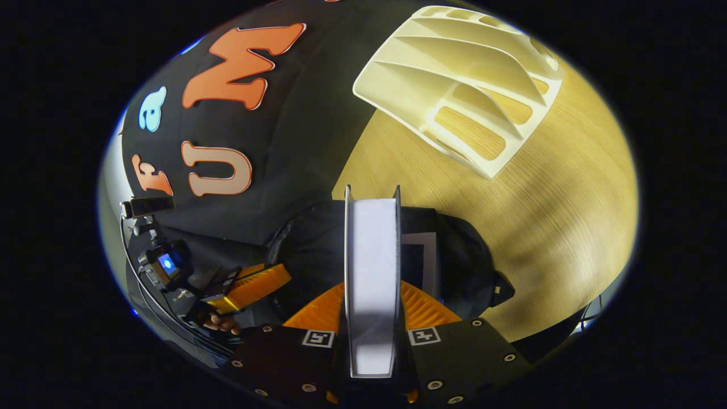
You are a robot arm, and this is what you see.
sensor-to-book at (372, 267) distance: 11.2 centimetres
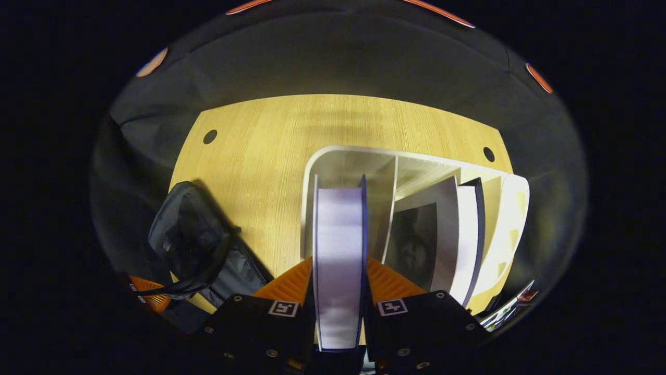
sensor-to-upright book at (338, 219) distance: 12.5 centimetres
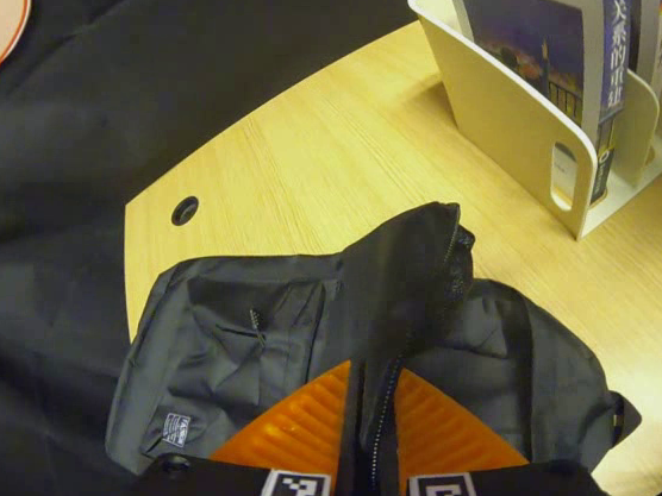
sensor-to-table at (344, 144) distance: 51.5 centimetres
